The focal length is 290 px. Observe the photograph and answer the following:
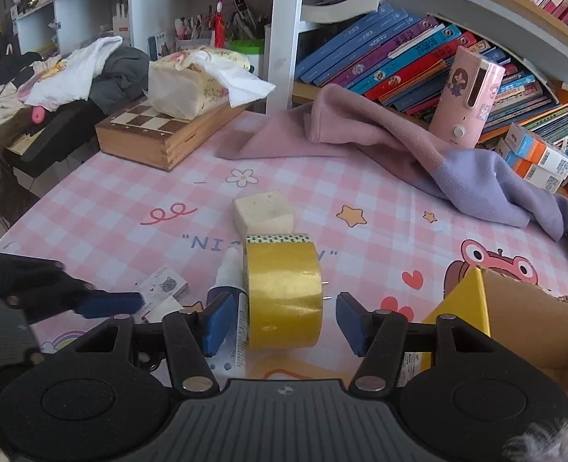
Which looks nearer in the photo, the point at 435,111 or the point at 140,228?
the point at 140,228

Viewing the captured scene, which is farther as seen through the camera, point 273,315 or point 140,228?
point 140,228

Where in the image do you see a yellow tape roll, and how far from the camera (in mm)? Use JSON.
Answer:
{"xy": [281, 293], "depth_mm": 166}

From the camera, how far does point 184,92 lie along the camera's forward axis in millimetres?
327

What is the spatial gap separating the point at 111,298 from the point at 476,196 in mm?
412

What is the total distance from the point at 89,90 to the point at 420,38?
606mm

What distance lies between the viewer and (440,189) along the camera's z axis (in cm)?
35.4

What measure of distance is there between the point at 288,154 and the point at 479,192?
0.269m

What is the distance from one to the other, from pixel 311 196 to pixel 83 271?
272 mm

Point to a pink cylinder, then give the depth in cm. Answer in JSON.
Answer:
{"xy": [466, 96], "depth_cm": 33.7}

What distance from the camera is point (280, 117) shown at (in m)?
0.388

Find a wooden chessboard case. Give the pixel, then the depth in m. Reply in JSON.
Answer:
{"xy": [151, 136], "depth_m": 0.331}

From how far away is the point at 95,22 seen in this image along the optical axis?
2.222 ft

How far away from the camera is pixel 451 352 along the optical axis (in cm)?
6.3

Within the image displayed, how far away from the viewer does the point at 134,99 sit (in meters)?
0.491

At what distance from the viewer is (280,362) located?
0.704ft

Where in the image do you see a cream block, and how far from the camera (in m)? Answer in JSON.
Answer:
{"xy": [264, 213], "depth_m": 0.284}

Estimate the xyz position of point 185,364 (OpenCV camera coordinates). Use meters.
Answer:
(-0.024, 0.032, 0.063)

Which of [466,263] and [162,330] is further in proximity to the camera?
[466,263]

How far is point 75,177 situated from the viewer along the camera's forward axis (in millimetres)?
343

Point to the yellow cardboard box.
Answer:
[529,321]

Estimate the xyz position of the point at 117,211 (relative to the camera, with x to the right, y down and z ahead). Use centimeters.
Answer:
(-19.5, -2.2, 30.5)
